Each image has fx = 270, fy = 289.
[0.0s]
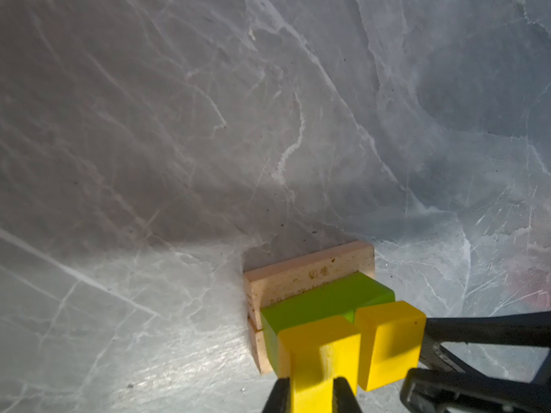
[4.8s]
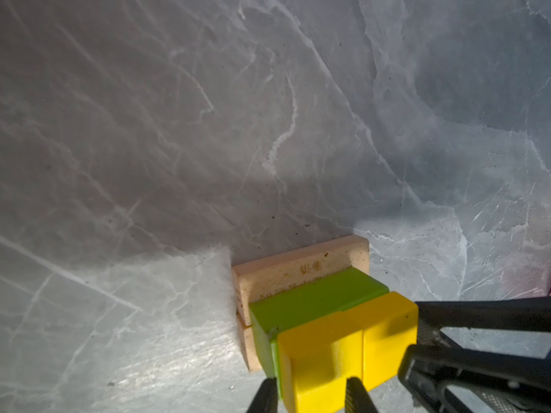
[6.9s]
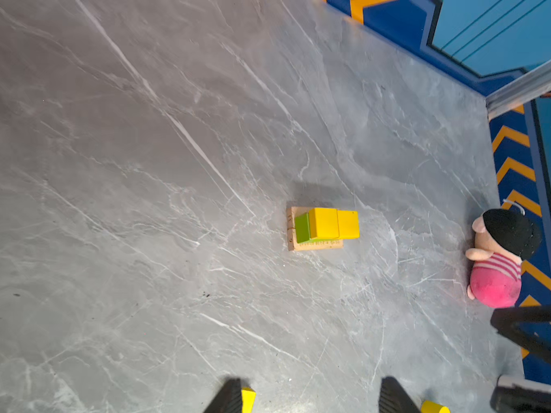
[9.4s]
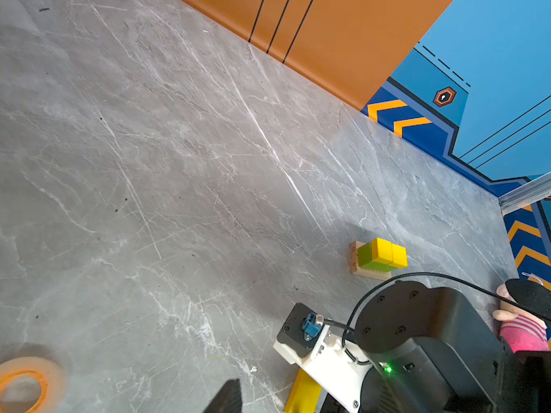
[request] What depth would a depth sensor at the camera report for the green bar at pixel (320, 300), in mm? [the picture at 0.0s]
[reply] 134 mm
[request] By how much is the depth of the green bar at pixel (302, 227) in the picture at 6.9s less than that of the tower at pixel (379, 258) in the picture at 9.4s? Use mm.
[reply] 86 mm
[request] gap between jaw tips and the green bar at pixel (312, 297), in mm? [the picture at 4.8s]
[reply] 42 mm
